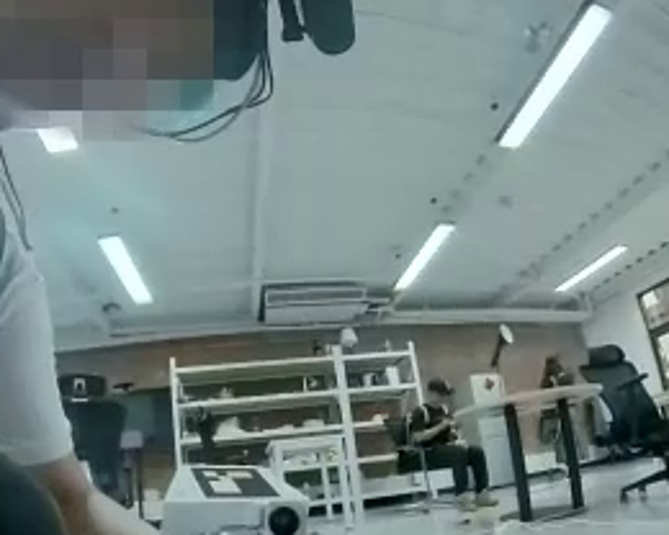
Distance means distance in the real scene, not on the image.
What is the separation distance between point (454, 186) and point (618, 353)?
2039mm

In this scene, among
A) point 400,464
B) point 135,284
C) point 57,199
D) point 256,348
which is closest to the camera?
point 57,199

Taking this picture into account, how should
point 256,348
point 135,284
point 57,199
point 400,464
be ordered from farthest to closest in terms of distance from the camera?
point 256,348 → point 135,284 → point 400,464 → point 57,199

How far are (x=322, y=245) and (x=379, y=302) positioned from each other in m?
1.372

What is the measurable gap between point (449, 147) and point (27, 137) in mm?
3223

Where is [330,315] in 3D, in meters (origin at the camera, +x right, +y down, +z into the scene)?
(-0.046, 0.613, 5.165)

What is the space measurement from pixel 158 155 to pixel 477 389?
14.729ft

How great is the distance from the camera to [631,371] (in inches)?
97.16

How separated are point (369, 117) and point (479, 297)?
3680 millimetres

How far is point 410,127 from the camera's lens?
3.190 meters

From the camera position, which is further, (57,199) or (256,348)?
(256,348)

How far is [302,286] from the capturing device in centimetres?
496.8

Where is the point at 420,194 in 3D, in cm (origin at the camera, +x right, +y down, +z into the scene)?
(81.5, -71.3, 389.4)

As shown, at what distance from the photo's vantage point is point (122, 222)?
344.4 cm

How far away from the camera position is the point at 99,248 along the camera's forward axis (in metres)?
3.651

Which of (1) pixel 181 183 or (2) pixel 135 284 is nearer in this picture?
(1) pixel 181 183

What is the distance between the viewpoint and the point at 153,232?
12.059 ft

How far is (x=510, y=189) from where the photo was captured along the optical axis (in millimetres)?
3953

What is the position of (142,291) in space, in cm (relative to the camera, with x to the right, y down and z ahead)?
(-220.2, 18.3, 425.6)

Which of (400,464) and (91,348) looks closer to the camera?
(400,464)

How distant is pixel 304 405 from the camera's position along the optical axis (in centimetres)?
439.6

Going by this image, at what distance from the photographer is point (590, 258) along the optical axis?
4753 millimetres

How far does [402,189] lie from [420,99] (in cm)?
97.9
